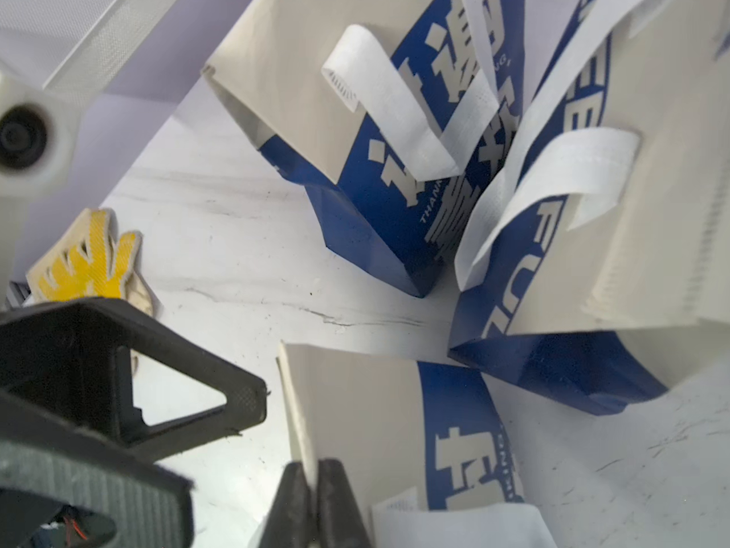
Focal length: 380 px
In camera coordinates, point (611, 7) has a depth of 16.5 centimetres.
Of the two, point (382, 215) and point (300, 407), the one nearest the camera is point (300, 407).
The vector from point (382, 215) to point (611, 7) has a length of 13.1 centimetres.
